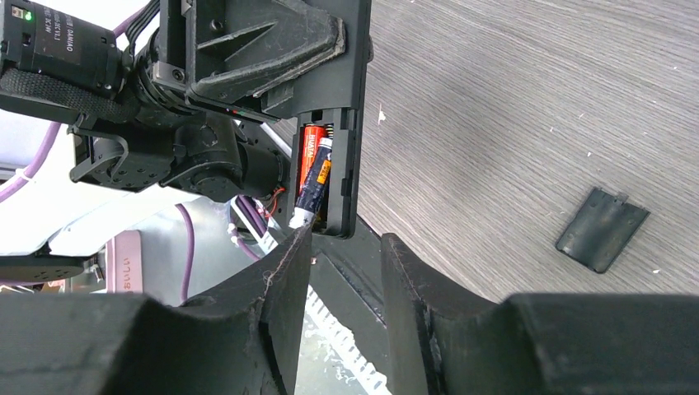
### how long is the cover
Approximately 5.8cm

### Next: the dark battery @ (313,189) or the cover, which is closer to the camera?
The dark battery

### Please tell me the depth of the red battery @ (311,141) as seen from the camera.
Approximately 16.2cm

